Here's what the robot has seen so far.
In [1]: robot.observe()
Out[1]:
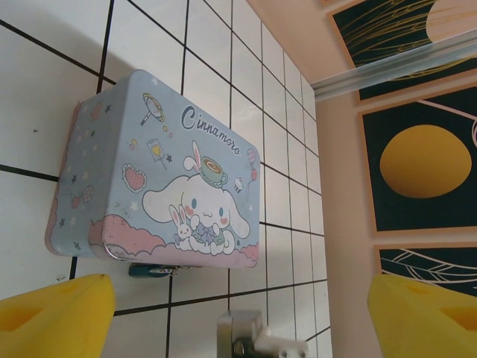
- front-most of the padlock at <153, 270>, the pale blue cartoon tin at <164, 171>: pale blue cartoon tin
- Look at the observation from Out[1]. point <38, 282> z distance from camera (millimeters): 197
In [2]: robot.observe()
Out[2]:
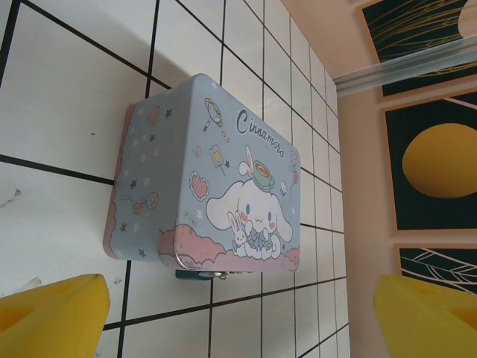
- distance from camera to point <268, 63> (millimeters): 458
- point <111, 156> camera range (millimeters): 219
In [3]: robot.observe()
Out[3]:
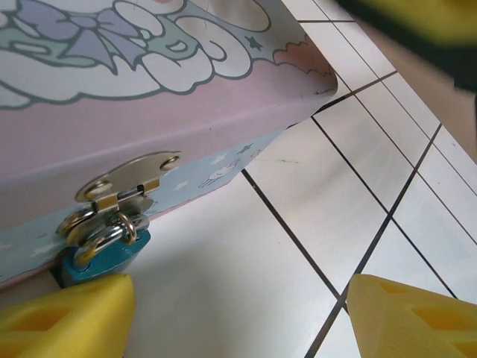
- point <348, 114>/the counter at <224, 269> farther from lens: point <348, 114>
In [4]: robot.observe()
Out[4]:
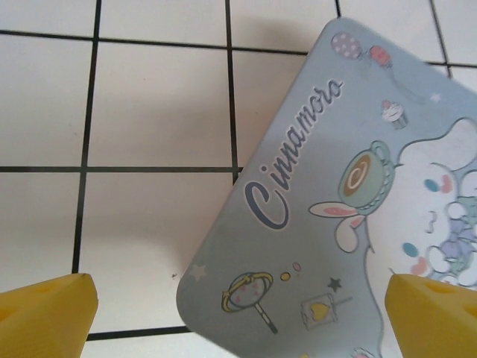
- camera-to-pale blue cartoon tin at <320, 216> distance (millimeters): 128
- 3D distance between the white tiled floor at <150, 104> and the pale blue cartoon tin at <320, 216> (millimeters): 145
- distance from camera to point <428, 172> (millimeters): 143
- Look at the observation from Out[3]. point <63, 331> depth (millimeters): 60
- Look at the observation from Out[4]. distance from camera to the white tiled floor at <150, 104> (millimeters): 209
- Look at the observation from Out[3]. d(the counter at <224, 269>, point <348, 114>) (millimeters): 208
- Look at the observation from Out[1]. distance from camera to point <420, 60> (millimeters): 719
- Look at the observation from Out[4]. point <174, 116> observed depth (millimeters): 209
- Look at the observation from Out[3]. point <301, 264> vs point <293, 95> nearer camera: point <293, 95>
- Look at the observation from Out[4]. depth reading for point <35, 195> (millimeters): 182
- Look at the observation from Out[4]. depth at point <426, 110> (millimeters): 153
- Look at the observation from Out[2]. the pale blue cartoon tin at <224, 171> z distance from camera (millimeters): 207
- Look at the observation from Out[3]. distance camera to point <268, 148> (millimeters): 188
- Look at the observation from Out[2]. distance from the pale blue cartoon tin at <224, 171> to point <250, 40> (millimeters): 289
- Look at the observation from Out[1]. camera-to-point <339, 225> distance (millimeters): 745
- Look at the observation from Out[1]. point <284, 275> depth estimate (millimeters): 501
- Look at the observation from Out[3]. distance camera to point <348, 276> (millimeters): 170
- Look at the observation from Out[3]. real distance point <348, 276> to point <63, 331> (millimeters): 151
